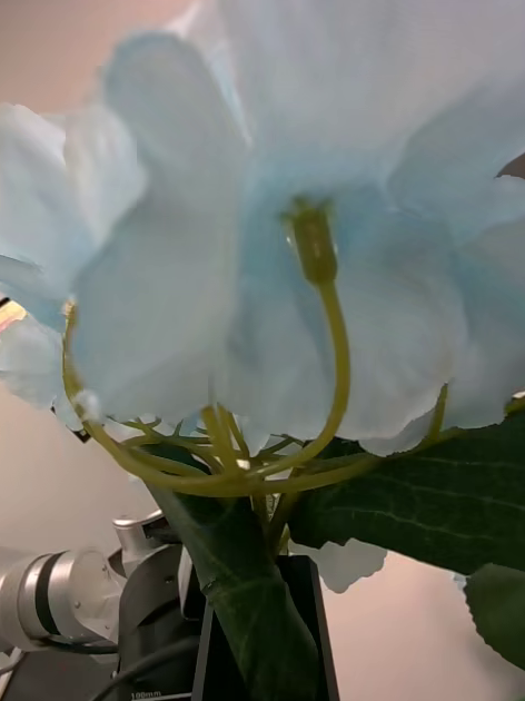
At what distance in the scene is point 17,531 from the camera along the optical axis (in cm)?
249.0

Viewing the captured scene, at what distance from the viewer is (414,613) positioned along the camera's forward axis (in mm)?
408

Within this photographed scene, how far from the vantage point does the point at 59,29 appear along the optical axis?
6.017ft

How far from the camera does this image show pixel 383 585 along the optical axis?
453 mm

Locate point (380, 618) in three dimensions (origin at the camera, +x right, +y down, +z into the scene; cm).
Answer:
(11.6, 26.3, 42.6)

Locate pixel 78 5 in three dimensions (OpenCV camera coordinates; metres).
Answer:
(-0.779, -1.463, 1.823)

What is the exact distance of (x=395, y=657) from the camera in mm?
388

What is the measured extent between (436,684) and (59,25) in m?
2.436

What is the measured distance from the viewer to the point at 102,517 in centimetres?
255.4

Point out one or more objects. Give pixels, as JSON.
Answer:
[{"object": "petals", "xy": [271, 218]}, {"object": "broad veined leaf", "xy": [441, 494]}]

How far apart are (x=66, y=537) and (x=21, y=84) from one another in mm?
2376

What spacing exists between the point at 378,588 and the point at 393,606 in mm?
29

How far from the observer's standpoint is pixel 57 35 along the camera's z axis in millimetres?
1837

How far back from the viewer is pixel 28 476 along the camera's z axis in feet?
7.884

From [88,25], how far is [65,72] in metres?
0.218
